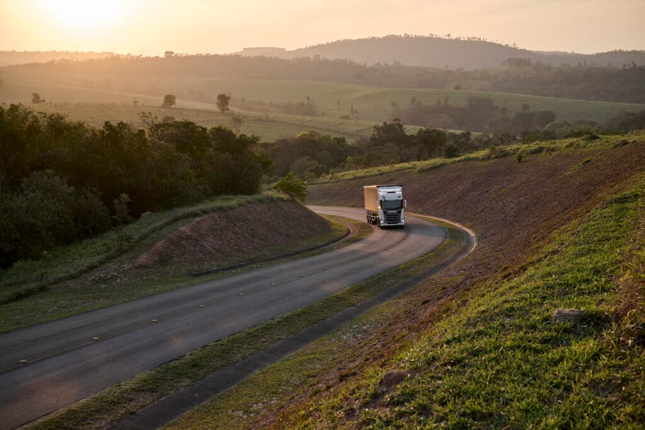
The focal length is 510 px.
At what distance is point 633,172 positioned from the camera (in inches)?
1071

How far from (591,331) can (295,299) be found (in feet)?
46.0

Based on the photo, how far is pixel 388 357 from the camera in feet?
35.7

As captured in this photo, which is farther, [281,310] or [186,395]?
[281,310]

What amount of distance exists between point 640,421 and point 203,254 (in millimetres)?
26698

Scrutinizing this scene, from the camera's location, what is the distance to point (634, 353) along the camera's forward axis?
7.40 m

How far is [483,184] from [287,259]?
29.8 metres

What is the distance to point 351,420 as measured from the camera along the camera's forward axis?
8.16 meters

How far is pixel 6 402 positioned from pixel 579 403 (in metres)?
11.9

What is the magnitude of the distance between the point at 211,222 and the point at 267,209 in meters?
7.58

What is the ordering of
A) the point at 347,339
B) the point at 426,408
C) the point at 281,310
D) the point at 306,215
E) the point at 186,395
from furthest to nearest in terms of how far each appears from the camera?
the point at 306,215
the point at 281,310
the point at 347,339
the point at 186,395
the point at 426,408

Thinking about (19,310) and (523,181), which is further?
(523,181)

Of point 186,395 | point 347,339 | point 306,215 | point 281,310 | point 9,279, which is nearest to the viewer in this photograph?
point 186,395

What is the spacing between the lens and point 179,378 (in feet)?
44.1

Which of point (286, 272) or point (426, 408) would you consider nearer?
point (426, 408)

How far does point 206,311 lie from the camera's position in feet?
64.0

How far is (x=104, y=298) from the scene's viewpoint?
21766 millimetres

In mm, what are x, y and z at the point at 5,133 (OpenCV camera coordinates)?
(-21785, -5581, 34844)

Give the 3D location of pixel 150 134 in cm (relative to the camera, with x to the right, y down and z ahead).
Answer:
(-1573, -736, 4631)

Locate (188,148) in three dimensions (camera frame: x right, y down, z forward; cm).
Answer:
(-1220, -603, 4622)

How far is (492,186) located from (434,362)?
4657 cm

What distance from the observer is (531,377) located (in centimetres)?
758

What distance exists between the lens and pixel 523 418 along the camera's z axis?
22.1 feet
